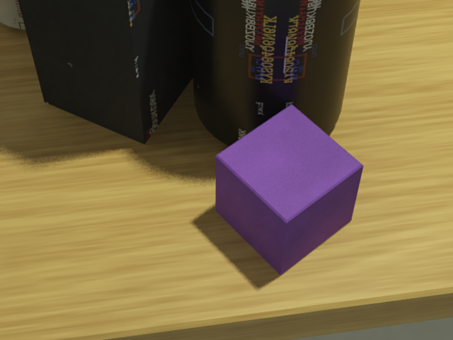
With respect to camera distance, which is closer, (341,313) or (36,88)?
(341,313)

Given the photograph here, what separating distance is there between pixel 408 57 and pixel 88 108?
174mm

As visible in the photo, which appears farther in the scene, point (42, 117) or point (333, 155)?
point (42, 117)

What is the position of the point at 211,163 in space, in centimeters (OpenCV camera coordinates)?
(-0.7, -0.3, 42.4)

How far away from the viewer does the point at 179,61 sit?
0.430 m

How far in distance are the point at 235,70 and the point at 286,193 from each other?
0.197 ft

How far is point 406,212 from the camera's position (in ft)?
1.338

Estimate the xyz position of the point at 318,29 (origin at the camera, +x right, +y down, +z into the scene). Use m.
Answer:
(0.038, -0.058, 0.356)

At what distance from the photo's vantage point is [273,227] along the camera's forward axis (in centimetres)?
36.4

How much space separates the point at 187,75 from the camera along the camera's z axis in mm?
447

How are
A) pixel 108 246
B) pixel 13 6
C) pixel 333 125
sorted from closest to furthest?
1. pixel 108 246
2. pixel 333 125
3. pixel 13 6

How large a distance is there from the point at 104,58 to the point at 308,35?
0.315ft

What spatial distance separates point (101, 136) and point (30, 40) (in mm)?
59

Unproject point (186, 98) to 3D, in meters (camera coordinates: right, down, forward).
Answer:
(-0.021, -0.037, 0.449)

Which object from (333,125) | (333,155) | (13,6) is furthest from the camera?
(13,6)

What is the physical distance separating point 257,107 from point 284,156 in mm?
32

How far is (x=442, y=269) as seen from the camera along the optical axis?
39.0 centimetres

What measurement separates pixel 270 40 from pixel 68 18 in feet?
0.303

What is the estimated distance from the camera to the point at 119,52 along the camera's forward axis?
1.252ft

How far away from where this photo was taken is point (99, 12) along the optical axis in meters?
0.367

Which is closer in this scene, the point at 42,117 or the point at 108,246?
the point at 108,246

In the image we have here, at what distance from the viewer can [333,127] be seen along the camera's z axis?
438mm

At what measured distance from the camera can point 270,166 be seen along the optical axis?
14.47 inches
